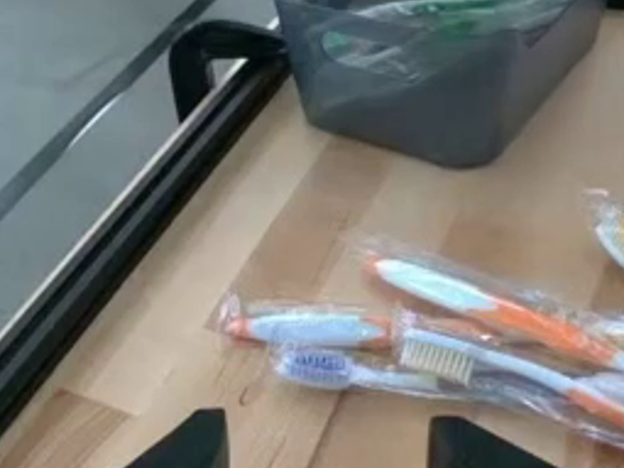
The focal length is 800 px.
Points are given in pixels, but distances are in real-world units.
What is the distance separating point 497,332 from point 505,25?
6.19 inches

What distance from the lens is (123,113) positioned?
212.1cm

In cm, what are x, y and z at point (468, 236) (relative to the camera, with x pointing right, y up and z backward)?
(7.5, -0.2, -39.4)

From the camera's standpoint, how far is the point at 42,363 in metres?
0.346

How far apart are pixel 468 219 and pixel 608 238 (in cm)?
6.5

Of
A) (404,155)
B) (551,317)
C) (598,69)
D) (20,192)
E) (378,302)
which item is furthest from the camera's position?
(20,192)

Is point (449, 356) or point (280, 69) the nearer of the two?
point (449, 356)

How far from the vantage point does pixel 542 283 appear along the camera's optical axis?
367 mm

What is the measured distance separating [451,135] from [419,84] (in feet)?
0.109

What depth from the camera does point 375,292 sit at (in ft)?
1.217

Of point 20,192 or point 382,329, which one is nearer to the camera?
point 382,329

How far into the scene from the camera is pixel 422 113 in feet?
1.379

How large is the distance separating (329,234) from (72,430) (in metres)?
0.159

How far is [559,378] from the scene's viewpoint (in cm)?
31.3

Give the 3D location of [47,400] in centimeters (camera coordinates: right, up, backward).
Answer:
(-11.7, -7.4, -33.9)

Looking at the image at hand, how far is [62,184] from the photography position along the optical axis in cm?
191.1

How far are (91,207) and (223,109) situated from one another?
4.688ft

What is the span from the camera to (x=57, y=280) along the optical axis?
0.374 metres

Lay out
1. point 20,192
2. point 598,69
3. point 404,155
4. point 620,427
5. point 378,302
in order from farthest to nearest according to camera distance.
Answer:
point 20,192
point 598,69
point 404,155
point 378,302
point 620,427

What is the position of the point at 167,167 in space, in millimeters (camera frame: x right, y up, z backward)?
(-80, 36, -436)

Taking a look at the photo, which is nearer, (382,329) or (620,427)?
(620,427)

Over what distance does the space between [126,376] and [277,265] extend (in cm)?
9.3

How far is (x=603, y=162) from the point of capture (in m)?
0.427
